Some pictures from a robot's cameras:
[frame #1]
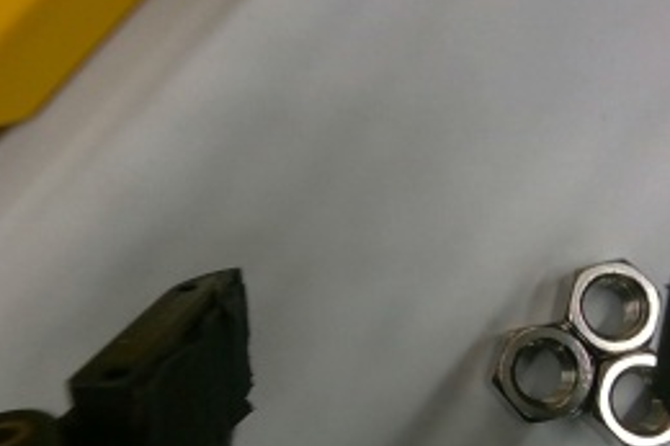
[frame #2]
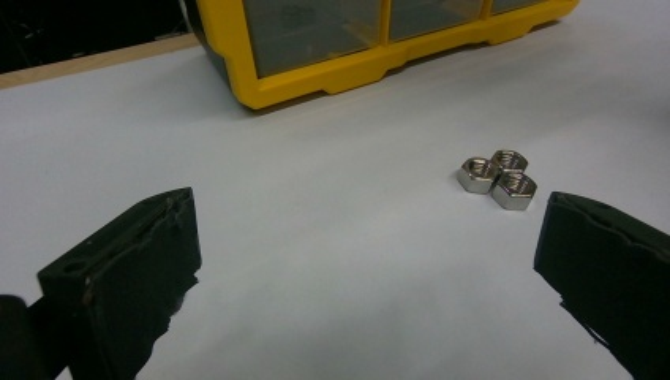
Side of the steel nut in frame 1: right.
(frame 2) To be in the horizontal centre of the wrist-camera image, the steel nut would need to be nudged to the left.
